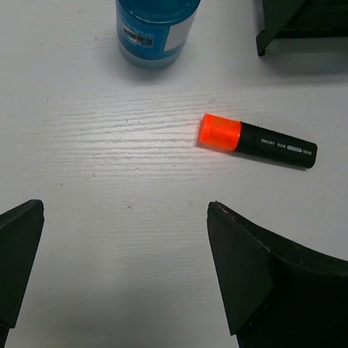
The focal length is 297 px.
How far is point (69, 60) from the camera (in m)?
0.274
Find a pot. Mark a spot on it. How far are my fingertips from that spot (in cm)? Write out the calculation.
Where the fingertips would meet: pixel (123, 207), depth ≈ 14.9 cm
Pot: pixel (154, 24), depth ≈ 20.8 cm
Forward = object depth - fingertip depth = 20.8 - 14.9 = 5.9 cm
Right of the fingertips ≈ 2.0 cm
Down from the fingertips ≈ -12.3 cm
Total distance = sqrt(forward^2 + right^2 + down^2) = sqrt(5.9^2 + 2.0^2 + (-12.3)^2) = 13.8 cm
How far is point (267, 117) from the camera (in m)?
0.272
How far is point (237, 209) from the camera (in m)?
0.261
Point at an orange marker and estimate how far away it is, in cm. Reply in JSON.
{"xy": [258, 141], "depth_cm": 25.4}
